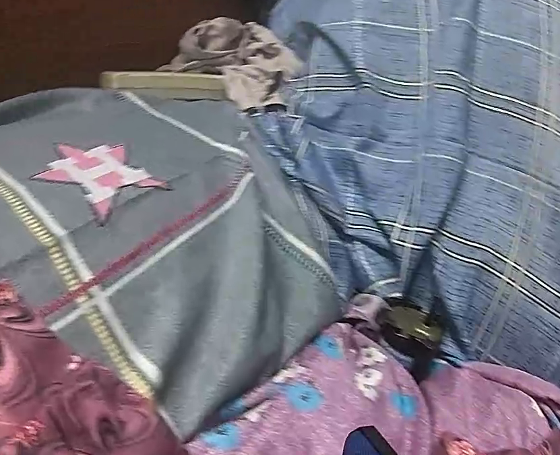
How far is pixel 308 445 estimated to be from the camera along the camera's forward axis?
0.217 m

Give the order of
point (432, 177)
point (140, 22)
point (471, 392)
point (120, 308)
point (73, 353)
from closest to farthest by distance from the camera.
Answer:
1. point (73, 353)
2. point (120, 308)
3. point (471, 392)
4. point (432, 177)
5. point (140, 22)

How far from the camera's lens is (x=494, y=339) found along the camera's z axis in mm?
344

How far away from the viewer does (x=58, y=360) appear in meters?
0.163

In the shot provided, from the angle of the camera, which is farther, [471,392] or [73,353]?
[471,392]

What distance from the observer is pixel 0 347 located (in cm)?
14.9

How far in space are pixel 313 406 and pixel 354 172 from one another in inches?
9.28

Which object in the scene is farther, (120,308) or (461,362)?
(461,362)

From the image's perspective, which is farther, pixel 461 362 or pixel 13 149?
pixel 461 362

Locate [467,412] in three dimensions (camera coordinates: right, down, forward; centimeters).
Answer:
(16.2, 13.6, 29.3)

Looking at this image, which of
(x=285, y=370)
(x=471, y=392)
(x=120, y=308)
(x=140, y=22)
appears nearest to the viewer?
(x=120, y=308)

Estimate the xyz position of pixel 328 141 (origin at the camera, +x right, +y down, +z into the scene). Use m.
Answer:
(0.052, -0.087, 0.419)

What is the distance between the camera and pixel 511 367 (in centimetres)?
33.3

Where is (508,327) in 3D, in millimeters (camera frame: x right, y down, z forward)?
(217, 77, 338)

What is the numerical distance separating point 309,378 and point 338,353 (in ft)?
0.141

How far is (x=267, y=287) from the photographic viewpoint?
0.295 metres

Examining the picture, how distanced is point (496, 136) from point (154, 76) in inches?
14.86

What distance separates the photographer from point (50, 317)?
0.181 metres

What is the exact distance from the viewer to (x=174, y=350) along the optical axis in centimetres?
22.1

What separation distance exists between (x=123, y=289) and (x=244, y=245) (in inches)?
4.13

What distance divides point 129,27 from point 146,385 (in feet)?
1.424

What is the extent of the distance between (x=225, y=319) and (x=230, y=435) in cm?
7.4

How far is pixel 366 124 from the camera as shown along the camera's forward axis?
410 millimetres
